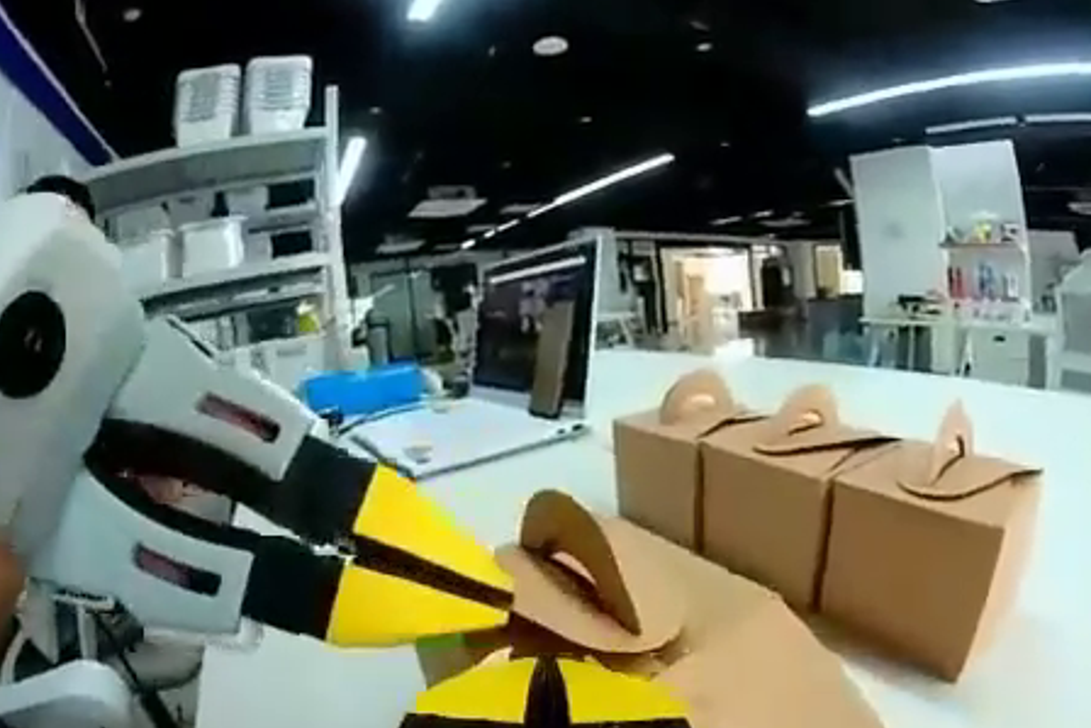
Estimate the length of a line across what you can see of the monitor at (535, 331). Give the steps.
True size ≈ 23.2 cm
Opposite edges: (530, 397), (542, 249)
Apparent size = √((542 − 530)² + (397 − 249)²) = 148 px
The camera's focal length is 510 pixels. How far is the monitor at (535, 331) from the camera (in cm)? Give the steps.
Depth = focal length × true size / apparent size = 510 × 23.2 / 148 = 79.9 cm
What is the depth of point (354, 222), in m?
5.237
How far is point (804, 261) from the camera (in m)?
4.995
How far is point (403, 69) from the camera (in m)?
2.782
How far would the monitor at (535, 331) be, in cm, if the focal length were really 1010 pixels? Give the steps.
Depth = focal length × true size / apparent size = 1010 × 23.2 / 148 = 158.3 cm
